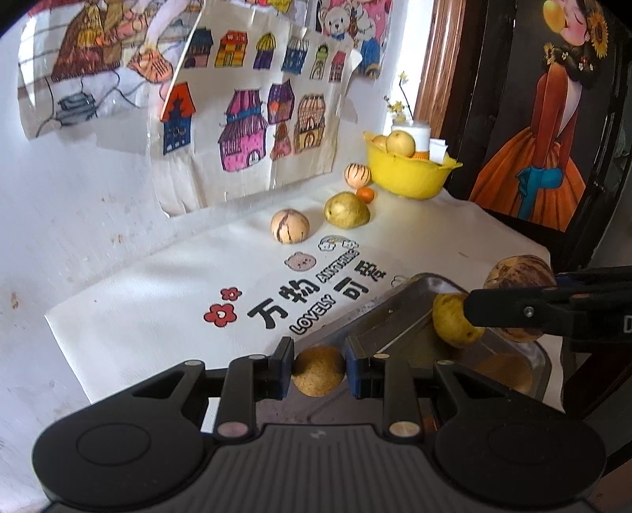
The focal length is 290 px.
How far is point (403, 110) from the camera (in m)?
0.55
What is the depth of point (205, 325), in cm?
25.4
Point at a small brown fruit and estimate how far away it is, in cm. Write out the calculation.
Pixel: (318, 371)
Endpoints: (317, 345), (317, 397)
Span in pixels = 397 - 345 = 52 px
Actual span ~ 2.5 cm
Depth = focal length * actual span / span in pixels = 290 * 2.5 / 52 = 13.9 cm
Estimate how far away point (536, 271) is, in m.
0.12
